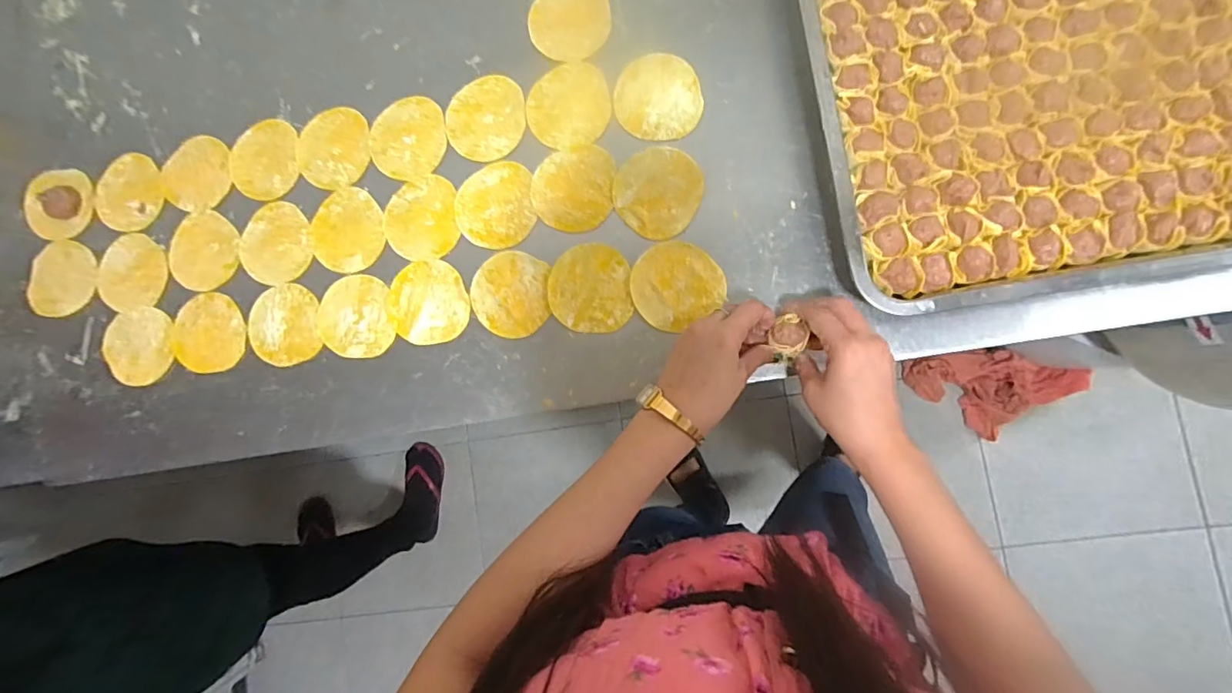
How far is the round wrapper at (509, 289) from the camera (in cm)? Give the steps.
Edge pixels: (509, 250), (509, 339)
Actual span ≈ 8.5 cm
Apparent span = 339 - 250 = 89 px
Focal length ≈ 520 px
Distance = focal length * actual span / apparent span = 520 * 8.5 / 89 = 49.7 cm
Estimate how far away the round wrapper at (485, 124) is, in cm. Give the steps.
Edge pixels: (486, 75), (486, 163)
Actual span ≈ 8.7 cm
Apparent span = 163 - 75 = 88 px
Distance = focal length * actual span / apparent span = 520 * 8.7 / 88 = 51.4 cm
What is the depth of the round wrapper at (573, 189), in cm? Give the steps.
Edge pixels: (573, 147), (573, 233)
Actual span ≈ 8.2 cm
Apparent span = 233 - 147 = 86 px
Distance = focal length * actual span / apparent span = 520 * 8.2 / 86 = 49.6 cm
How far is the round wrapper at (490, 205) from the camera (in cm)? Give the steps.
Edge pixels: (496, 162), (496, 250)
Actual span ≈ 8.6 cm
Apparent span = 250 - 162 = 88 px
Distance = focal length * actual span / apparent span = 520 * 8.6 / 88 = 50.8 cm
